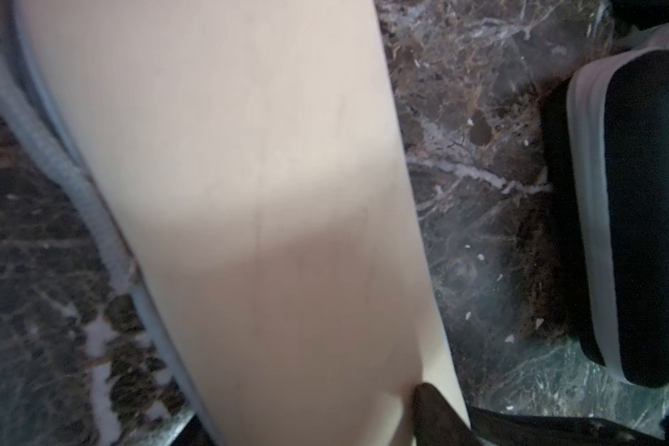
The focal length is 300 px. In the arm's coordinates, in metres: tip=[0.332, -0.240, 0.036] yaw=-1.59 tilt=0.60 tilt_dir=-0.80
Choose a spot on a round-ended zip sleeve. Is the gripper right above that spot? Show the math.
Round-ended zip sleeve: at (653, 216)
Spot straight below the gripper: (319, 398)
Error right in the image ~ 0.177 m
Error up in the image ~ 0.050 m
Image right, in the arm's axes = (cos(yaw), sin(yaw)) = (cos(-1.59), sin(-1.59)) = (-0.019, -1.000)
Image up, in the arm's axes = (-sin(yaw), cos(yaw)) = (1.000, -0.019)
Move = error right * image right + error up * image up = 0.177 * (-0.019, -1.000) + 0.050 * (1.000, -0.019) = (0.047, -0.178) m
Target = tip + move = (0.332, -0.240) + (0.047, -0.178) = (0.379, -0.418) m
Distance to move = sqrt(0.047**2 + (-0.178)**2) = 0.184 m
Lined up (within 0.02 m)? 0.184 >= 0.02, so no
